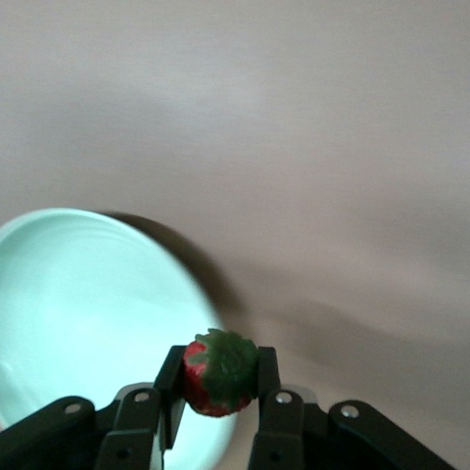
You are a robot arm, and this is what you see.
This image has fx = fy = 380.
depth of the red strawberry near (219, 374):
134 mm
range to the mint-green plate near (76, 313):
262 mm
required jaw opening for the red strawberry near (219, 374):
27 mm
